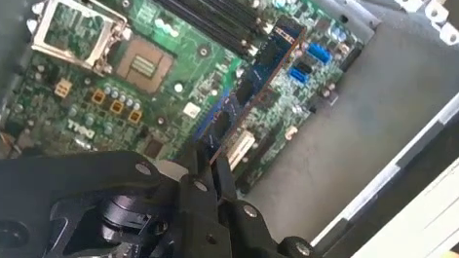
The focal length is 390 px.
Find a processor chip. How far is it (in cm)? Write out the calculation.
Position in the image: (145, 64)
Endpoints: (125, 54), (164, 76)
Size in the image = sqrt((164 - 125)^2 + (76 - 54)^2) = 45 px
Physical size ≈ 3.8 cm
Depth = focal length * physical size / size in the image = 390 * 3.8 / 45 = 32.9 cm
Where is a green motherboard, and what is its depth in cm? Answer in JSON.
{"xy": [145, 103], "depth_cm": 35.5}
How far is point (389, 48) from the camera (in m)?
0.310
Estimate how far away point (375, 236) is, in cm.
24.1
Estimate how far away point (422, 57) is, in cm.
27.2
